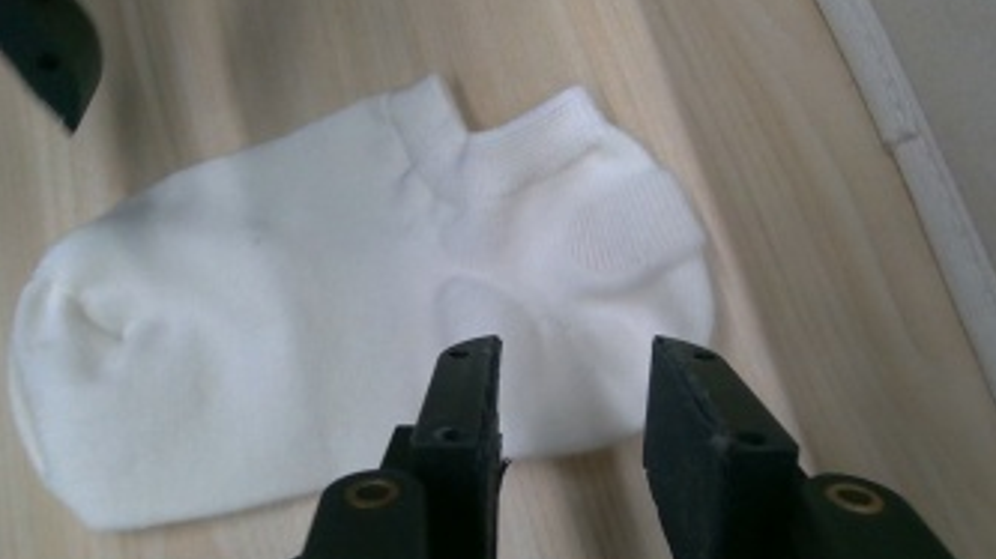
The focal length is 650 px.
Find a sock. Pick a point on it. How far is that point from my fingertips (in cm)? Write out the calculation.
Where the fingertips would meet: pixel (562, 378), depth ≈ 11.2 cm
Sock: pixel (327, 327), depth ≈ 14.7 cm
Forward = object depth - fingertip depth = 14.7 - 11.2 = 3.5 cm
Right of the fingertips ≈ -5.0 cm
Down from the fingertips ≈ -1.0 cm
Straight-line distance = √(forward² + right² + down²) = √(3.5² + (-5.0)² + (-1.0)²) = 6.2 cm
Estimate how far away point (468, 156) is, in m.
0.15
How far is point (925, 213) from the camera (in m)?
0.13
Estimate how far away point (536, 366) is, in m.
0.14
